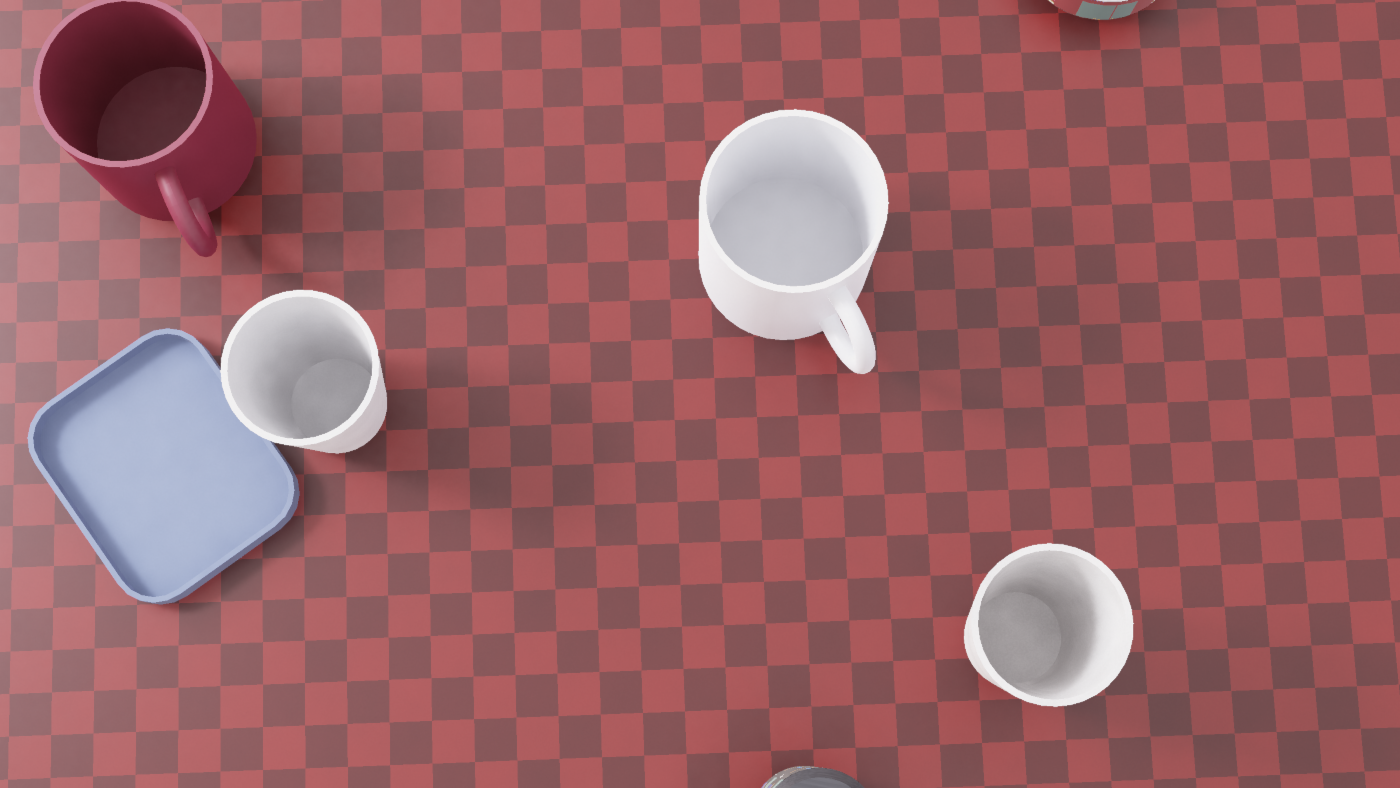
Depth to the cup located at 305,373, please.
106.4 centimetres.
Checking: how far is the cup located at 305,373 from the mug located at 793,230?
26.0 centimetres.
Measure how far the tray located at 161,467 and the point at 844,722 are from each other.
36.7 centimetres.
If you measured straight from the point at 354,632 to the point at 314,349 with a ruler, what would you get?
14.3 centimetres.
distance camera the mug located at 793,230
107.7 centimetres.
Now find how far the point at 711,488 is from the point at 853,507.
7.2 centimetres.
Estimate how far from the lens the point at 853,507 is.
105.7 centimetres.
